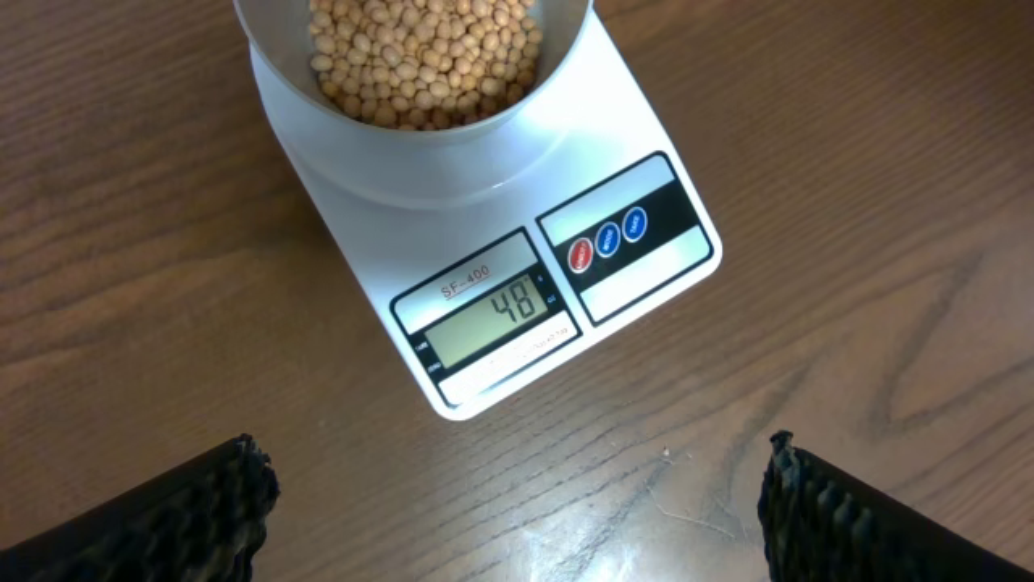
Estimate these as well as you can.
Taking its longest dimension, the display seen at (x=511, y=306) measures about 50 mm.
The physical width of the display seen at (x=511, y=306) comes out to 18 mm.
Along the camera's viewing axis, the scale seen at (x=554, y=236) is 232 mm out.
